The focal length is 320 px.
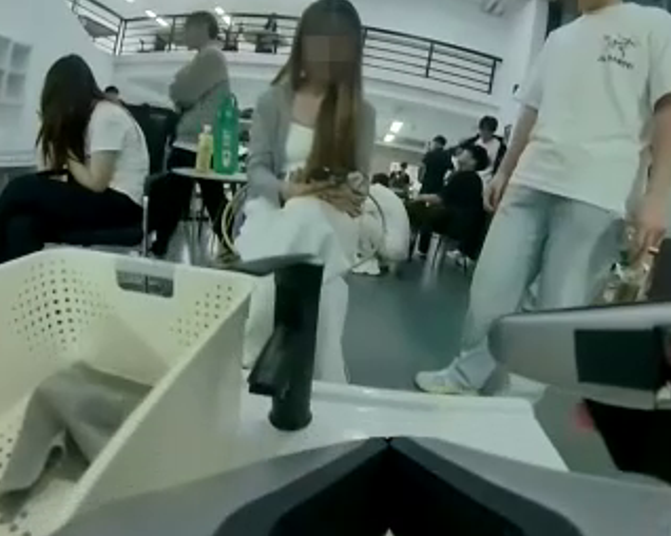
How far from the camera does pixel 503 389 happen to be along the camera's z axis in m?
0.955

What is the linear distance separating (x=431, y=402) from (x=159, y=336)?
31.3 cm

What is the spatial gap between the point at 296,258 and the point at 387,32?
5936 millimetres

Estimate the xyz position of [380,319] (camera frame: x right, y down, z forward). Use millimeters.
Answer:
(247, 285, 1714)

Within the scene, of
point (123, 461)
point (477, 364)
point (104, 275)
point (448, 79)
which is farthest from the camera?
point (448, 79)

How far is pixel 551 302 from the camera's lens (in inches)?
30.50

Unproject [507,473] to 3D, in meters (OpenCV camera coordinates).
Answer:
(0.043, 0.053, 0.065)

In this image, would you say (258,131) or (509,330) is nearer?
(509,330)

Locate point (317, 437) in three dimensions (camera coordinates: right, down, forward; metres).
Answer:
(-0.021, 0.170, 0.296)

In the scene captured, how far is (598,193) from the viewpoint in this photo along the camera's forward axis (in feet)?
2.043

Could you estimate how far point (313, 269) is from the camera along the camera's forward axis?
0.266 m

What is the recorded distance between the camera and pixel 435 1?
169.48 inches

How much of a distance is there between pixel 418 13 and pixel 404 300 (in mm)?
5195

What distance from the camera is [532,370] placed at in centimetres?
11.1

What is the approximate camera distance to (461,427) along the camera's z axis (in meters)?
0.317

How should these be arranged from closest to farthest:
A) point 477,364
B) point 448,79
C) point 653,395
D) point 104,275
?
point 653,395 → point 104,275 → point 477,364 → point 448,79

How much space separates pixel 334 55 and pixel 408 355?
47.26 inches

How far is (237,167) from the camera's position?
1520 millimetres

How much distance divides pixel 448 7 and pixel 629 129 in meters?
5.670

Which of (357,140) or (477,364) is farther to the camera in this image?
(477,364)

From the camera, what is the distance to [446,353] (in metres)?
1.434

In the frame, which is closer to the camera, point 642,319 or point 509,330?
point 642,319

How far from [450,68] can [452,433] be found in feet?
19.317
